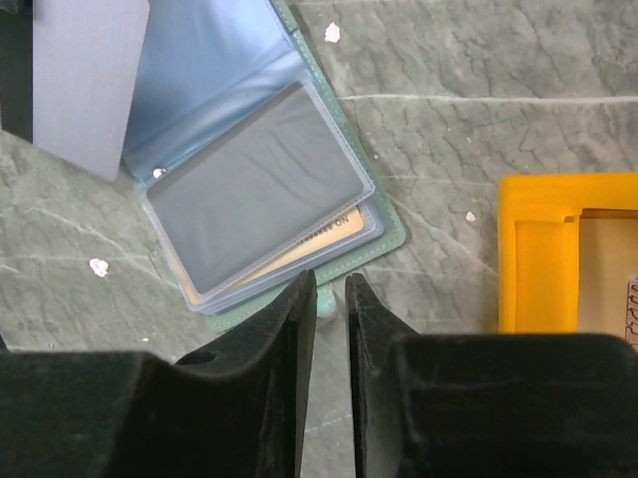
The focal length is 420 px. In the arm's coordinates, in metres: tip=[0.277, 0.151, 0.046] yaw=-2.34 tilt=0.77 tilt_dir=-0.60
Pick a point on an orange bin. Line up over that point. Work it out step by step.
Orange bin: at (587, 240)
Spot straight below the gripper: (350, 257)
Error right in the image ≈ 0.094 m
Error up in the image ≈ 0.012 m
Image right, in the arm's axes = (cos(yaw), sin(yaw)) = (cos(-2.34), sin(-2.34)) = (-0.696, -0.718)
Image up, in the arm's axes = (-sin(yaw), cos(yaw)) = (0.718, -0.696)
Move = error right × image right + error up × image up = 0.094 × (-0.696, -0.718) + 0.012 × (0.718, -0.696) = (-0.057, -0.076) m
Goal = tip + move = (0.277, 0.151) + (-0.057, -0.076) = (0.220, 0.075) m
Distance to move = √((-0.057)² + (-0.076)²) = 0.095 m
Lined up already (within 0.02 m)? 0.095 ≥ 0.02, so no
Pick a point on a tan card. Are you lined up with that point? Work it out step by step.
Tan card: at (345, 226)
Spot straight below the gripper: (350, 257)
Error right in the image ≈ 0.000 m
Error up in the image ≈ 0.015 m
Image right, in the arm's axes = (cos(yaw), sin(yaw)) = (cos(-2.34), sin(-2.34)) = (-0.696, -0.718)
Image up, in the arm's axes = (-sin(yaw), cos(yaw)) = (0.718, -0.696)
Move = error right × image right + error up × image up = 0.000 × (-0.696, -0.718) + 0.015 × (0.718, -0.696) = (0.011, -0.010) m
Goal = tip + move = (0.277, 0.151) + (0.011, -0.010) = (0.288, 0.141) m
Distance to move = √(0.011² + (-0.010)²) = 0.015 m
Lined up (within 0.02 m)? 0.015 < 0.02, so yes
